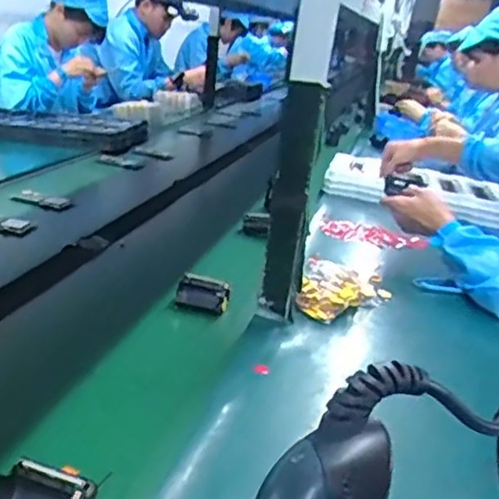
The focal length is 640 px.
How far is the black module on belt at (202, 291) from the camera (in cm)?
89.9
